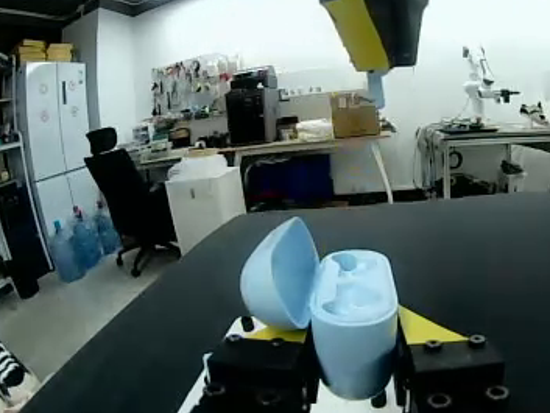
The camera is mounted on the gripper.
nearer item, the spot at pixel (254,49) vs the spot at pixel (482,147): the spot at pixel (482,147)
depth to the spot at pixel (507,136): 1.7 metres
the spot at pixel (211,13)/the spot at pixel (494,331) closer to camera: the spot at pixel (494,331)
